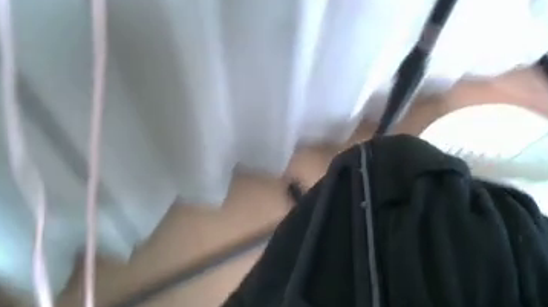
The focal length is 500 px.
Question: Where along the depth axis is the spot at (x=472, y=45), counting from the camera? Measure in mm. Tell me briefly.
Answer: The spot at (x=472, y=45) sits 1320 mm from the camera.

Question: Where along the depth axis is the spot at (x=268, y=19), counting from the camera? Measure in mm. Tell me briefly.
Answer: The spot at (x=268, y=19) sits 846 mm from the camera.

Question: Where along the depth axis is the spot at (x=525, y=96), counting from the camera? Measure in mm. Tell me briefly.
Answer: The spot at (x=525, y=96) sits 1609 mm from the camera.

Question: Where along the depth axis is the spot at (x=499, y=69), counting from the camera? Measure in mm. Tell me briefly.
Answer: The spot at (x=499, y=69) sits 1586 mm from the camera.

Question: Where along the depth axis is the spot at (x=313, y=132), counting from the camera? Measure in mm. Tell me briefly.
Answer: The spot at (x=313, y=132) sits 1406 mm from the camera.

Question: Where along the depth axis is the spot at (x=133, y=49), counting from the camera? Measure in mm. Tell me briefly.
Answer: The spot at (x=133, y=49) sits 796 mm from the camera.

